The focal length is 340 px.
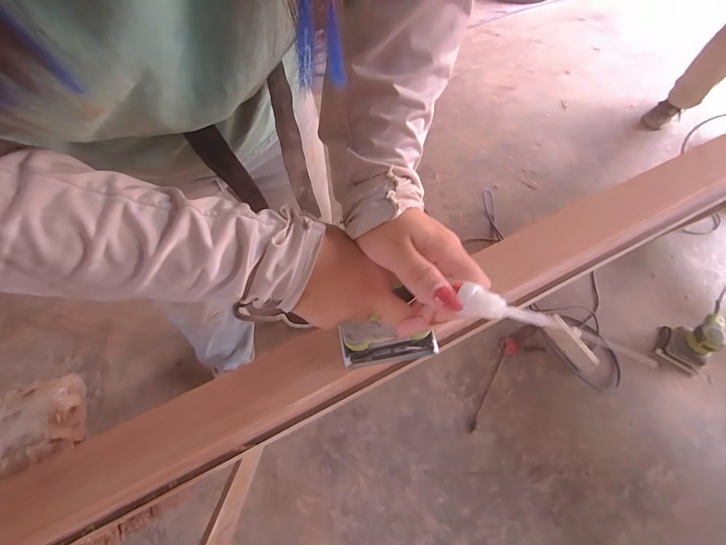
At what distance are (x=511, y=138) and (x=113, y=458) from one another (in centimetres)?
156.7

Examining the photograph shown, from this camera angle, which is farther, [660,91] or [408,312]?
[660,91]

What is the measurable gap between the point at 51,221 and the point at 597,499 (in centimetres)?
116.8

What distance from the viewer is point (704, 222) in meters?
1.219

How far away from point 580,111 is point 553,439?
1.430 m

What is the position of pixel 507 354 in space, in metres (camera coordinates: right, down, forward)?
(0.432, 0.245, 1.017)

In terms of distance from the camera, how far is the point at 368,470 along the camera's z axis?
88.5 cm

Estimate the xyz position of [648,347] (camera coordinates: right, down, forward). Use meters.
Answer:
(0.872, 0.228, 1.043)

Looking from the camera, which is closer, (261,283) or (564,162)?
(261,283)

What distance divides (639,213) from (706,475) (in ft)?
2.786

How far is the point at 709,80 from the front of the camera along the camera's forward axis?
1228 mm

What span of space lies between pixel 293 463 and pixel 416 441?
34.0cm

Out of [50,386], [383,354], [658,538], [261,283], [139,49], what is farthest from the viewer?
[658,538]

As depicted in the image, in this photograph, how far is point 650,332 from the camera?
41.52 inches

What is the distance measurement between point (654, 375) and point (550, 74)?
4.651ft

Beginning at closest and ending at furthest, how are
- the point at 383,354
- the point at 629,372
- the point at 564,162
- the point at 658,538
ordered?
the point at 383,354
the point at 658,538
the point at 629,372
the point at 564,162

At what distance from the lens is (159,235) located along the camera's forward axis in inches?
8.33

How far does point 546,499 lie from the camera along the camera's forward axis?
0.838 metres

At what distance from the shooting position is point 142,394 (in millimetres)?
1020

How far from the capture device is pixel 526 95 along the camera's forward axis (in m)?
1.651

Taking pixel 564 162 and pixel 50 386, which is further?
pixel 564 162

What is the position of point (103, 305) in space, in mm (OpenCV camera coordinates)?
(-855, 110, 1125)

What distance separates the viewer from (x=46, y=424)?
0.443 m
